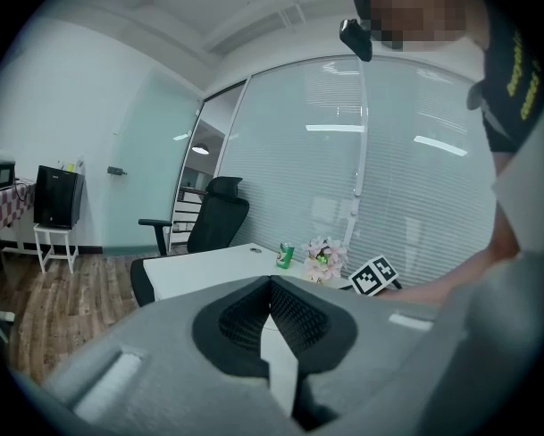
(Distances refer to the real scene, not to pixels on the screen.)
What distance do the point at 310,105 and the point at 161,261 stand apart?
47.22 inches

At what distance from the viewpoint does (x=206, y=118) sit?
5.234 ft

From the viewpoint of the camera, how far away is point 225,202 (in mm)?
900

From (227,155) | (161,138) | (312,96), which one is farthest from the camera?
(161,138)

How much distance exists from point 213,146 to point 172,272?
66.01 inches

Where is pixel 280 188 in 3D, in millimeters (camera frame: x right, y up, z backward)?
(52, 194, -853)

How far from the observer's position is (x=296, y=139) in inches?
31.70

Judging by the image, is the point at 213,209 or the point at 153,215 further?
the point at 153,215

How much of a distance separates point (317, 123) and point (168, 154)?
5.931 feet

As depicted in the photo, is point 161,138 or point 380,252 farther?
point 161,138

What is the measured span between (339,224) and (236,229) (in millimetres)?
587

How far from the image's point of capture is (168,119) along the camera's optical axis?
4.035 ft

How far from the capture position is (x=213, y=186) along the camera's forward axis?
0.960 m

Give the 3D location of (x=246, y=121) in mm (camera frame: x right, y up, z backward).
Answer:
(-221, 861, -1022)

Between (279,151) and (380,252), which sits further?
(279,151)

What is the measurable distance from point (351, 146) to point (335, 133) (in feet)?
0.424

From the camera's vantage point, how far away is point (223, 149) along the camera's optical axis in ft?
3.703

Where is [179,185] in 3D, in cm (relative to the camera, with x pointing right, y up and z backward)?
(-131.5, 45.3, -164.8)

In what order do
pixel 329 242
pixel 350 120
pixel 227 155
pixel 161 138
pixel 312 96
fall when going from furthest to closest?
pixel 161 138 > pixel 227 155 > pixel 312 96 > pixel 350 120 > pixel 329 242

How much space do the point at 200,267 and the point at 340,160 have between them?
0.846 metres

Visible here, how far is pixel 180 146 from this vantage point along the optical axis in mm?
1513

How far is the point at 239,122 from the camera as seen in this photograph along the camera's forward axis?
1.061 meters

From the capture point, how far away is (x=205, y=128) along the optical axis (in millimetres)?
1615
